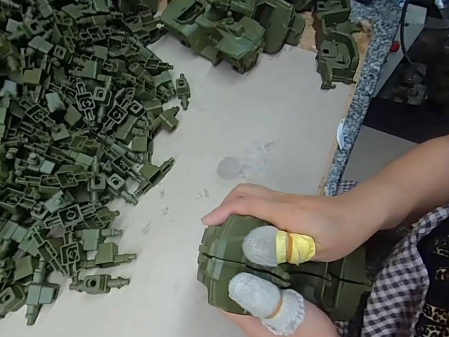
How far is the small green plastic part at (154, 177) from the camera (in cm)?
38.7
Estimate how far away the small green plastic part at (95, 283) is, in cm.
32.6
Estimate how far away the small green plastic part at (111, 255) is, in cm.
33.9
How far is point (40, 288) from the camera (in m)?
0.31
